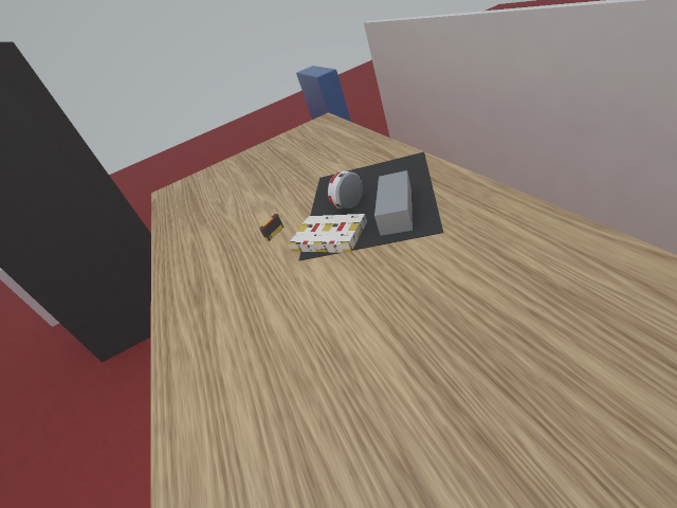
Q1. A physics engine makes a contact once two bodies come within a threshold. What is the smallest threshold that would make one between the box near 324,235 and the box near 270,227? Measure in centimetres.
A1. ~7.3 cm

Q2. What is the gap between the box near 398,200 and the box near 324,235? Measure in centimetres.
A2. ~3.1 cm

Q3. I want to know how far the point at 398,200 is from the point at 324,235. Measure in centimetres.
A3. ~16.5 cm

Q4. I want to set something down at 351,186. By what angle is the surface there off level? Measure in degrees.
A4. ~90 degrees

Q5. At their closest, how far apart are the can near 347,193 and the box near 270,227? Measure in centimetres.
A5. ~12.7 cm

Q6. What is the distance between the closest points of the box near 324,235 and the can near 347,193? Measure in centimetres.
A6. ~2.5 cm

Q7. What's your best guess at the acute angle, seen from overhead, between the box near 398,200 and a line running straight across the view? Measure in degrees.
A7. ~82 degrees

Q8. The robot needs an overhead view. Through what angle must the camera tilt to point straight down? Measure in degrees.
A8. ~55 degrees

